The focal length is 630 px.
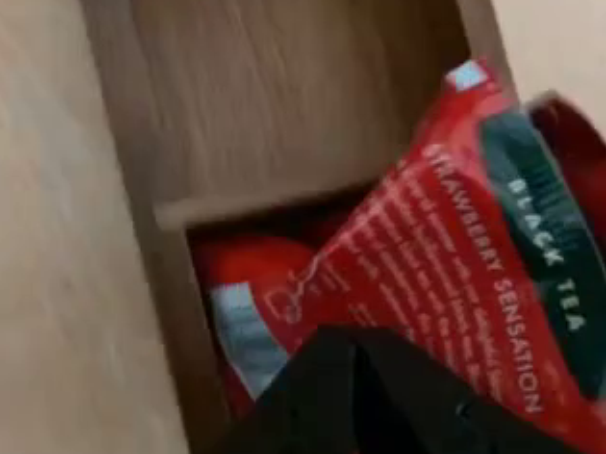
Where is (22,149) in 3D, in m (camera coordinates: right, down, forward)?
(-0.066, -0.018, 0.143)

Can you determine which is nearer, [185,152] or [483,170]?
[483,170]

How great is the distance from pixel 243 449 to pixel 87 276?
0.097 m

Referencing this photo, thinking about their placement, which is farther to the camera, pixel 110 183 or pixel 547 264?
pixel 110 183

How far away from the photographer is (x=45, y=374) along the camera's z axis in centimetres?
14.1

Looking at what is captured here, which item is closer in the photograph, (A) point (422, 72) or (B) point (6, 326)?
(B) point (6, 326)

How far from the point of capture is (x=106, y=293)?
0.146m

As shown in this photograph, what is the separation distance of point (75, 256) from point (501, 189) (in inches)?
3.91

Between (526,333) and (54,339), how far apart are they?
4.13 inches

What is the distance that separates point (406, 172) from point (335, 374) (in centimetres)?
3.5

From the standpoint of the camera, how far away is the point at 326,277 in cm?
10.4

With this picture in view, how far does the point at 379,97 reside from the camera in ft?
0.550

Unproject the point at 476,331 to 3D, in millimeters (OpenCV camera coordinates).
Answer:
(26, 16, 93)

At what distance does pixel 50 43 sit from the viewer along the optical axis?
14.7cm

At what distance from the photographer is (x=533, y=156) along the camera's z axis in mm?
91

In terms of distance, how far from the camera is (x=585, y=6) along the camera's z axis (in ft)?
0.613

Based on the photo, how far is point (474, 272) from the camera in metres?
0.093

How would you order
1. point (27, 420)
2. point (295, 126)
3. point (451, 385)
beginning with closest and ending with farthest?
point (451, 385) < point (27, 420) < point (295, 126)

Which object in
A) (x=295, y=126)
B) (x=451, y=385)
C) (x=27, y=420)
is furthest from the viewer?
(x=295, y=126)

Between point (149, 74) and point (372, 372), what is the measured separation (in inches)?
3.98

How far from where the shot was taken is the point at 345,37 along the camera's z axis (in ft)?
0.545

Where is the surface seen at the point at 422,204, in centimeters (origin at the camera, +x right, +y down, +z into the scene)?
(1.8, -0.3, 9.6)

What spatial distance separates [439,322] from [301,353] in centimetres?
2.3
